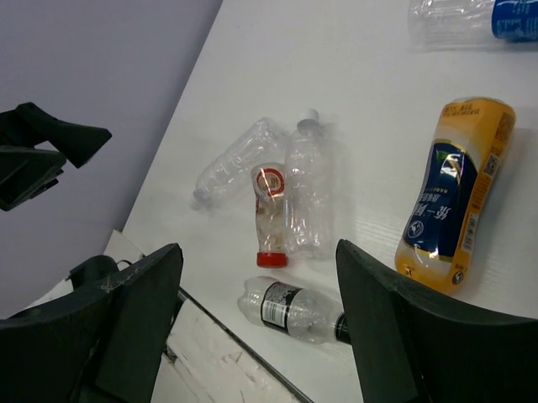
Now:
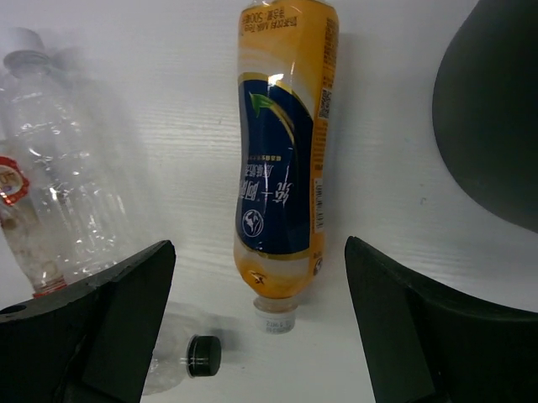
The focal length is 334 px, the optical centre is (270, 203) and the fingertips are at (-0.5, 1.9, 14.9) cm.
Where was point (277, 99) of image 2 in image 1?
[454, 156]
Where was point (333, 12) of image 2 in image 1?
[510, 110]
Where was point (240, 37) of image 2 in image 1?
[439, 119]
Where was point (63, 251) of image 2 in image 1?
[285, 234]
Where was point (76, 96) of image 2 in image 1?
[324, 147]
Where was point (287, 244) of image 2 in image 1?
[436, 246]
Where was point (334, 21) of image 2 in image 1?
[510, 115]
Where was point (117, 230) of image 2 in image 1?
[321, 230]
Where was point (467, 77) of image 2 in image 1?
out of view
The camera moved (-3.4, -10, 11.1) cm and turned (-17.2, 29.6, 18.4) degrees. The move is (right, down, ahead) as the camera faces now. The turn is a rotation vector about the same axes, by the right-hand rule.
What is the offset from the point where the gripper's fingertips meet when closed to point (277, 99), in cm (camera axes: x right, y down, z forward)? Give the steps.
Same point in image 1: (454, 156)
Lens distortion: small
Without the rotation = (454, 156) rotated by (17.2, -29.6, -18.4) degrees = (236, 29)
Parallax in y = 29 - 99 = -70 px
Pixels from centre = 29 - 203 = -174 px
Depth = (focal length · move down - pixels from centre · move ahead) / parallax = (334 · (-10) - (-174) · 11.1) / (-70) = (-3340 - (-1931.4)) / (-70) = -1408.6 / (-70) = 20.1 cm
Right of the camera = (x - centre x) · depth / focal length = (277 - 270) · 20.1 / 334 = 0.4 cm
Down from the camera = (y - centre y) · depth / focal length = (99 - 203) · 20.1 / 334 = -6.3 cm
From the fingertips = (right, down, depth) - fingertips = (0.4, -6.3, 20.1) - (-0.5, 1.9, 14.9) = (0.9, -8.2, 5.2) cm
Would the fingertips close on that exact spot? no
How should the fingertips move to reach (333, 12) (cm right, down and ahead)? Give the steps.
Same point in image 1: (510, 110)
Lens distortion: small
Without the rotation = (510, 110) rotated by (17.2, -29.6, -18.4) degrees = (271, -28)
Parallax in x = 271 - 333 = -62 px
Pixels from centre = 271 - 270 = 1 px
Depth = (focal length · move right - pixels from centre · move ahead) / parallax = (334 · (-3.4) - 1 · 11.1) / (-62) = (-1135.6 - 11.1) / (-62) = -1146.7 / (-62) = 18.5 cm
Right of the camera ≈ 3.5 cm
Down from the camera ≈ -10.8 cm
From the fingertips = (right, down, depth) - fingertips = (3.5, -10.8, 18.5) - (-0.5, 1.9, 14.9) = (4.0, -12.7, 3.6) cm
Would the fingertips close on that exact spot? no
